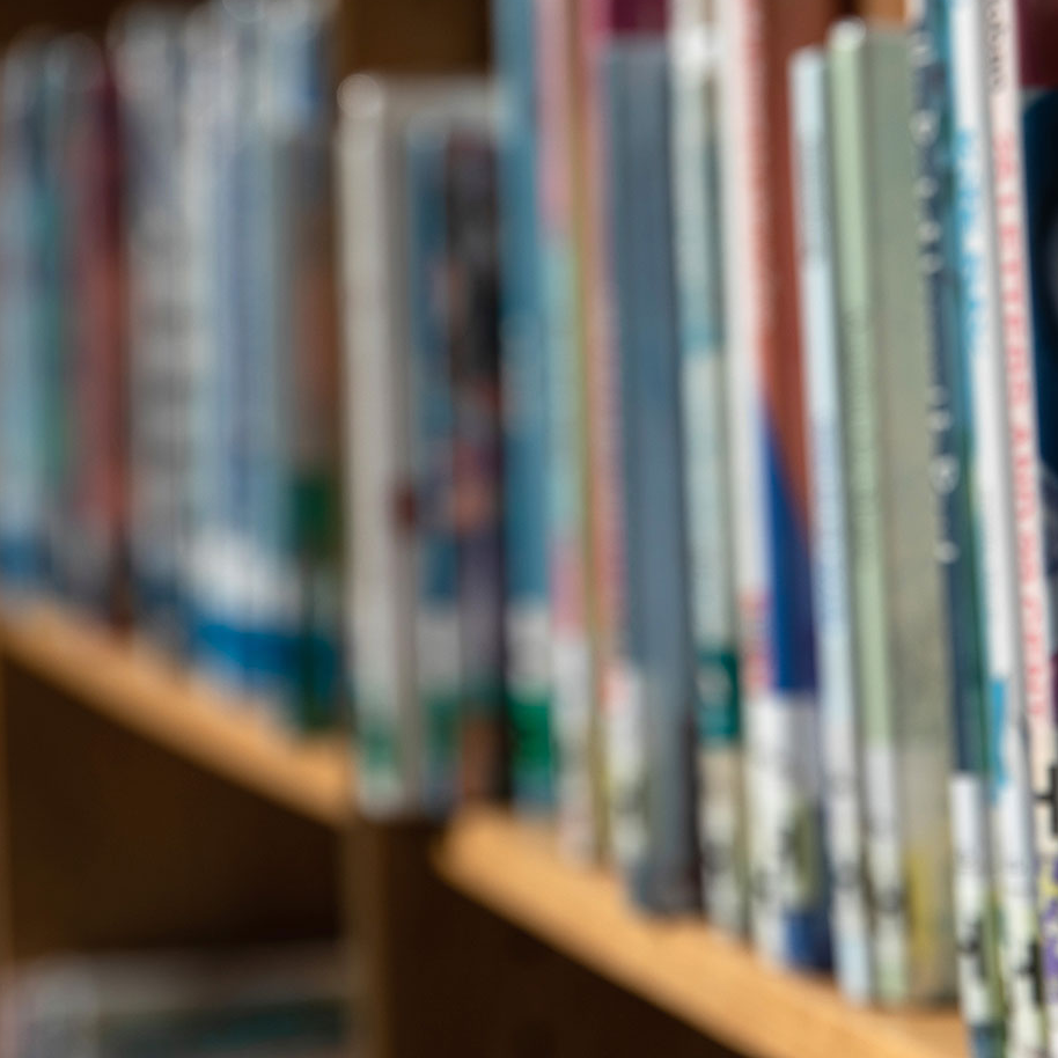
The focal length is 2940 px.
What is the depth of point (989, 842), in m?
0.70
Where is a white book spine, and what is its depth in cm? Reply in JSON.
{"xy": [828, 539], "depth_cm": 74.4}
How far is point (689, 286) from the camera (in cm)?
80.2
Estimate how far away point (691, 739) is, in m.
0.82
